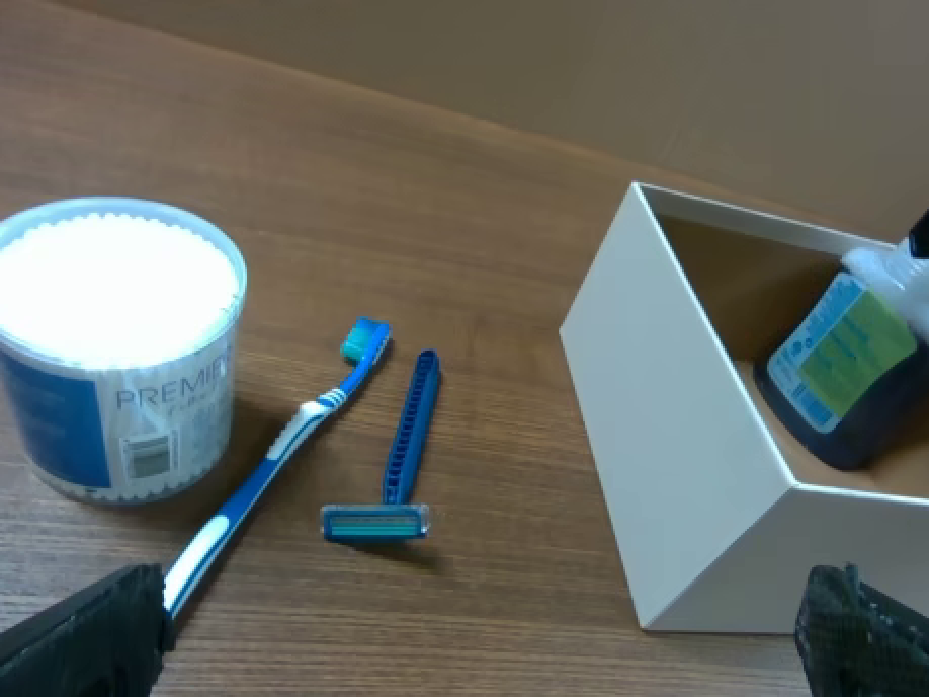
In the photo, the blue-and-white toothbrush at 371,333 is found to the left of the gripper.
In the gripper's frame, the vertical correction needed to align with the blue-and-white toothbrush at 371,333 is 6.0 centimeters down.
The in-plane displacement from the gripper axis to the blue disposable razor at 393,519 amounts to 3.6 centimeters left and 9.2 centimeters down.
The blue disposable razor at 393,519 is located 16.3 centimeters from the end effector's fingertips.
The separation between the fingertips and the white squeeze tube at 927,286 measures 32.2 centimeters.
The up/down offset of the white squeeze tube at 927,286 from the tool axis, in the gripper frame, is 3.4 centimeters down.
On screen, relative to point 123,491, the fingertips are lower.
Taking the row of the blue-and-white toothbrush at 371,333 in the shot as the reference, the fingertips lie below it.
